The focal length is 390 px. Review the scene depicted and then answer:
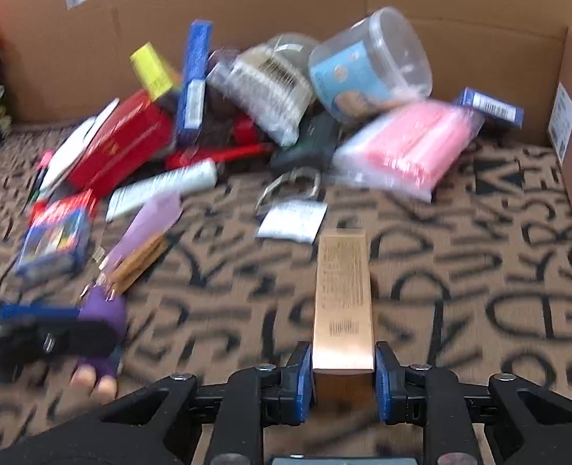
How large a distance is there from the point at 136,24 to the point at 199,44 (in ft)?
0.669

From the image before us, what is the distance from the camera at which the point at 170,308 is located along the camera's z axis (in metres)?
0.214

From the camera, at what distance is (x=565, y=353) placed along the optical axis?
148 millimetres

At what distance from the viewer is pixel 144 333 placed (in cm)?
20.1

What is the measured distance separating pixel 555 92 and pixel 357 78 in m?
0.205

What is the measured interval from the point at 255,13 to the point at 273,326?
349mm

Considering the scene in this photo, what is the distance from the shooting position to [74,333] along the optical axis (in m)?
0.146

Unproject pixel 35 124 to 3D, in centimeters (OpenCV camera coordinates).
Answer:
(-51.6, -22.4, 64.6)

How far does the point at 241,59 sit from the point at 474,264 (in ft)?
0.757

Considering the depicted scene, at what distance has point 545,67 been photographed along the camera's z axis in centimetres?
29.1

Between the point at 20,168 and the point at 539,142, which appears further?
the point at 20,168

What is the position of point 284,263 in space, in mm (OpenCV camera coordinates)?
(-1, 18, 229)

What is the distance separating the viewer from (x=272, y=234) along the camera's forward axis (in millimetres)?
249

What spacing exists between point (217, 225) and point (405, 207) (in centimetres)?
13.2

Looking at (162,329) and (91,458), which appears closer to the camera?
(91,458)

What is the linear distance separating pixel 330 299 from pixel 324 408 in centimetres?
4.9

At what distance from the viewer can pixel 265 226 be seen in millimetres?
254

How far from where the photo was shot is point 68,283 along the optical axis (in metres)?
0.250

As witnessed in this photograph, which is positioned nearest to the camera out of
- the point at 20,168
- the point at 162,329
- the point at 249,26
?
the point at 162,329

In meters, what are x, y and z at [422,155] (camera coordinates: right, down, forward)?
(0.095, -0.055, 0.258)

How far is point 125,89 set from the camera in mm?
509

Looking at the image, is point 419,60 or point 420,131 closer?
point 420,131

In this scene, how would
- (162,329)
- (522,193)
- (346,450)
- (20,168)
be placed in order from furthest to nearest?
(20,168), (522,193), (162,329), (346,450)
